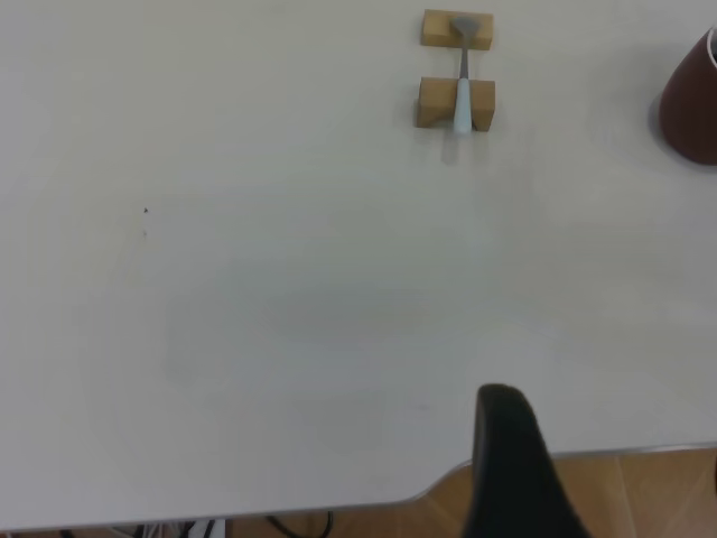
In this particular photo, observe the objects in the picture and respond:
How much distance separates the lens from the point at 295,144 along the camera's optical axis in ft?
1.871

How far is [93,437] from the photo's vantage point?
46.7cm

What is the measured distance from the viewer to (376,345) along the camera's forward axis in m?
0.497

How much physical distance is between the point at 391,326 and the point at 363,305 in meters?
0.027

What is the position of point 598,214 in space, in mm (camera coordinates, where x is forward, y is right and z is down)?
(545, 184, -50)

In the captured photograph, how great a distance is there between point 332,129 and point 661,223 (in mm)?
275

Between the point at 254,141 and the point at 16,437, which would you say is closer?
the point at 16,437

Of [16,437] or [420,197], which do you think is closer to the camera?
[16,437]

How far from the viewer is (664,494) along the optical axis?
115.6 cm

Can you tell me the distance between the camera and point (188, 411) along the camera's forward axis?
0.475 metres

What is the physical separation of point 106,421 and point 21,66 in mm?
333

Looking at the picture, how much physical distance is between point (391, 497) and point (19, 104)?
44.3cm

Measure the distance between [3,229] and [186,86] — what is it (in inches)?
7.38

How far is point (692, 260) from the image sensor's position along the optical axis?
20.80 inches

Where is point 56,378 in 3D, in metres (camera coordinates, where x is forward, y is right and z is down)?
(0.484, -0.216, 0.071)

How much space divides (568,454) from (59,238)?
40.5cm

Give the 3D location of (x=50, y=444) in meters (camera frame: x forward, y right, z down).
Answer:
(0.465, -0.211, 0.112)

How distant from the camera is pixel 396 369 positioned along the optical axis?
49.0cm

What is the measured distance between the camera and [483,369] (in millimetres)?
490

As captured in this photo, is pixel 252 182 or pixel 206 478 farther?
pixel 252 182

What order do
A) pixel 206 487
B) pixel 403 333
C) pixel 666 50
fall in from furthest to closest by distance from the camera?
1. pixel 666 50
2. pixel 403 333
3. pixel 206 487

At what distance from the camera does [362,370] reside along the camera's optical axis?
489 mm

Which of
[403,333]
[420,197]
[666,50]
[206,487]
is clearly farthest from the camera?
[666,50]
